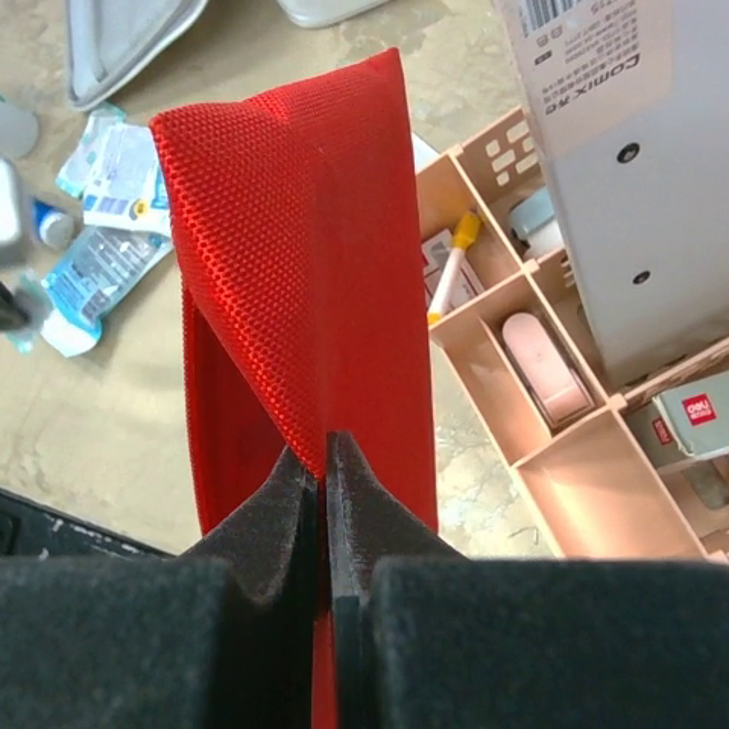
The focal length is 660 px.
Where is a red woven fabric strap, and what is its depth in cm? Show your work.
Position in the image: (287, 167)
Opposite edges: (275, 90), (322, 476)
Size in pixels = √((322 − 275)² + (476 − 90)²) = 389 px
Actual size ≈ 7.1 cm
Distance from the camera = focal length × actual size / size in pixels = 660 × 7.1 / 389 = 12.0 cm
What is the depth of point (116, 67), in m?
0.54
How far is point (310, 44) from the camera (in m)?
0.52
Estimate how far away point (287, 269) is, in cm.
11.0
